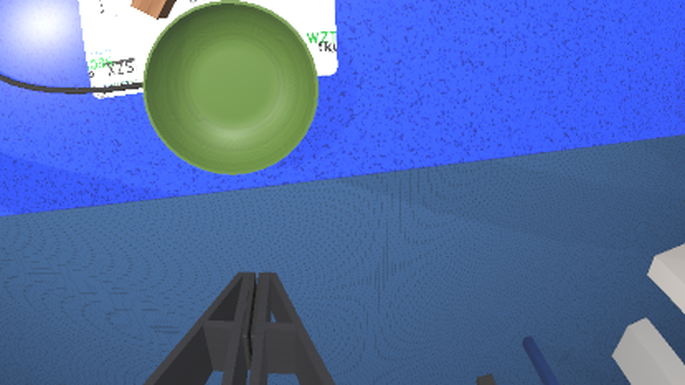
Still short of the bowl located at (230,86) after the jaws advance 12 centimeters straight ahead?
Yes
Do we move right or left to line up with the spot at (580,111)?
Right
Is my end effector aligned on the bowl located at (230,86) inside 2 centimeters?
No
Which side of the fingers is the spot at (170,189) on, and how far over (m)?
0.12 meters left
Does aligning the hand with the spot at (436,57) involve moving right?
Yes
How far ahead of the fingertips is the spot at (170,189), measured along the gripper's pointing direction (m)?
~0.28 meters
